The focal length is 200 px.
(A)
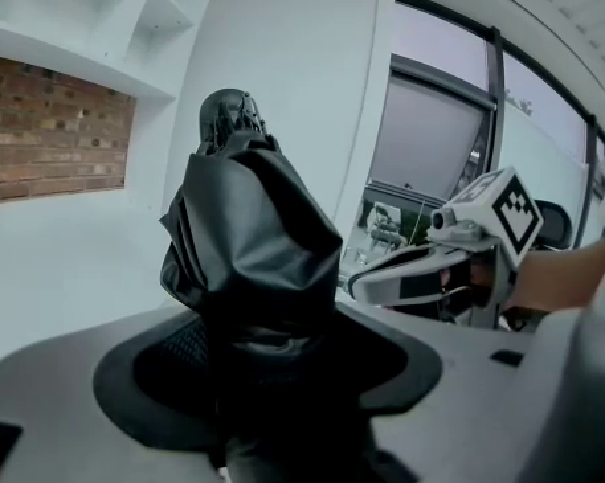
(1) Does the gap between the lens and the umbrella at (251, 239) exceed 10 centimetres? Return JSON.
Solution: {"value": false}
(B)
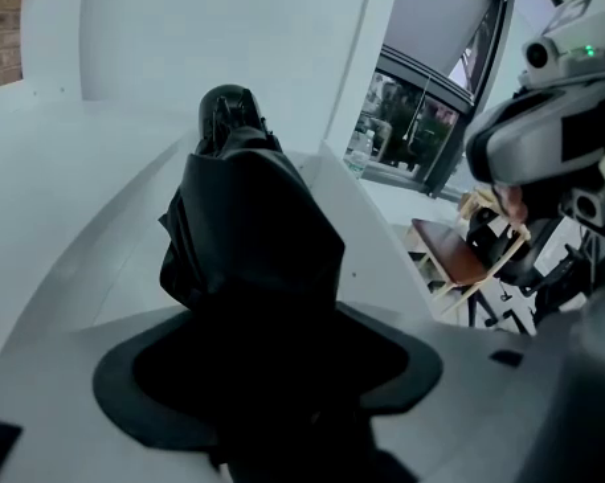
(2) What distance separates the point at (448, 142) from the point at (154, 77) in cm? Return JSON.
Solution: {"value_cm": 175.5}
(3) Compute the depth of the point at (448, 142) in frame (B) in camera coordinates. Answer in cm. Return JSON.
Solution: {"value_cm": 118.8}
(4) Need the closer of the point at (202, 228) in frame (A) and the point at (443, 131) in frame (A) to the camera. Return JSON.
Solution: {"value": "point at (202, 228) in frame (A)"}
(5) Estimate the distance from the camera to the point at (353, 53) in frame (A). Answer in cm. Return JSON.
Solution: {"value_cm": 72.9}
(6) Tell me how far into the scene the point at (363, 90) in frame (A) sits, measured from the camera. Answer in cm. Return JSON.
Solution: {"value_cm": 79.6}
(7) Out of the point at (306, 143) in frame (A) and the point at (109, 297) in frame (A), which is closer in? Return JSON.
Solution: {"value": "point at (109, 297) in frame (A)"}
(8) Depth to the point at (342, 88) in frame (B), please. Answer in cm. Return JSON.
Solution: {"value_cm": 59.7}
